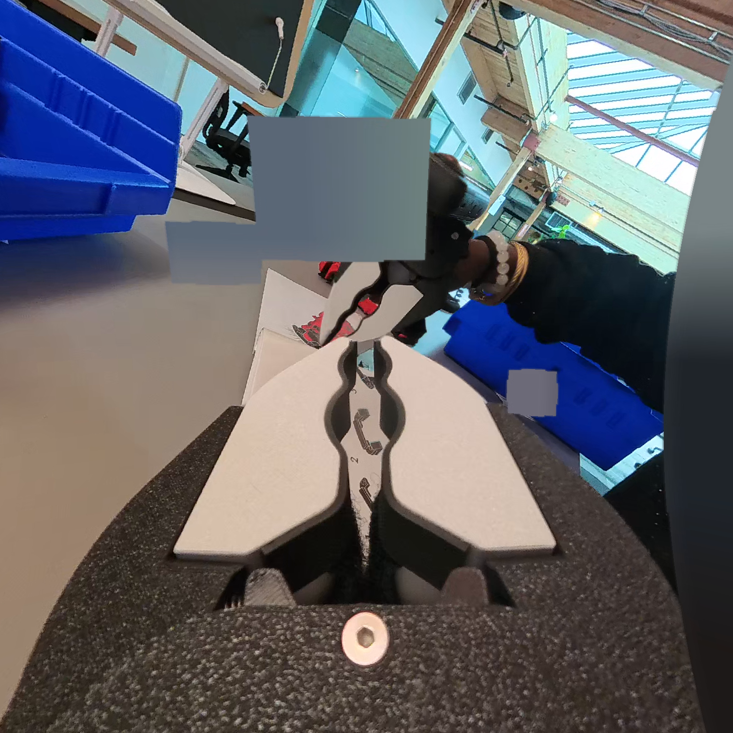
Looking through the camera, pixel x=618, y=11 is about 357.1 cm away.
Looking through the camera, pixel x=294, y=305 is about 40.3 cm away.
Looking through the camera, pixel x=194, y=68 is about 418.1 cm away.
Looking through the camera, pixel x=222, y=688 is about 4.5 cm away.
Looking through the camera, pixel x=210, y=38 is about 47.0 cm away.
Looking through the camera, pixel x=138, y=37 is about 354.1 cm away.
